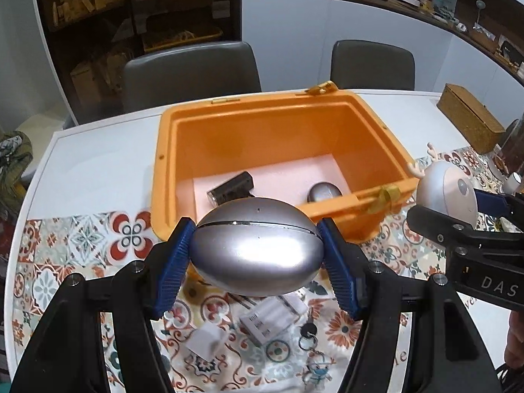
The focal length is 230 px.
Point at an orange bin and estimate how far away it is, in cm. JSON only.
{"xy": [281, 117], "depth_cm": 33.4}
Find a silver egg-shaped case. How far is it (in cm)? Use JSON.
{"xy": [257, 246], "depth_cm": 8.8}
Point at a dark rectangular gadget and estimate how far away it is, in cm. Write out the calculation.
Location: (230, 189)
Opposite edges: (207, 195), (253, 182)
Span in pixels = sqrt((253 - 207)^2 + (195 - 182)^2) = 48 px
Actual span ≈ 7.2 cm
Depth = focal length * actual span / span in pixels = 230 * 7.2 / 48 = 34.5 cm
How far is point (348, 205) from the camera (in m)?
0.200
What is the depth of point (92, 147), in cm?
45.4
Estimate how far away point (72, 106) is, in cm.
85.9
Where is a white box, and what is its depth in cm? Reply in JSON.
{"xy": [272, 318], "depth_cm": 24.6}
